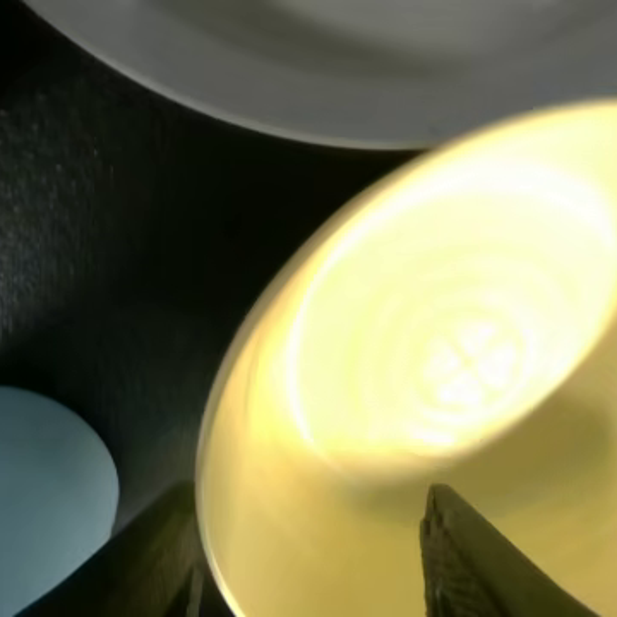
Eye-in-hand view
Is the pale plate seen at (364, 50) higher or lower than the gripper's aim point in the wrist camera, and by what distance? 7.2 centimeters up.
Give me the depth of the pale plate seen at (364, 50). 11.4 centimeters.
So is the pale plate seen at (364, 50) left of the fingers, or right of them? Right.
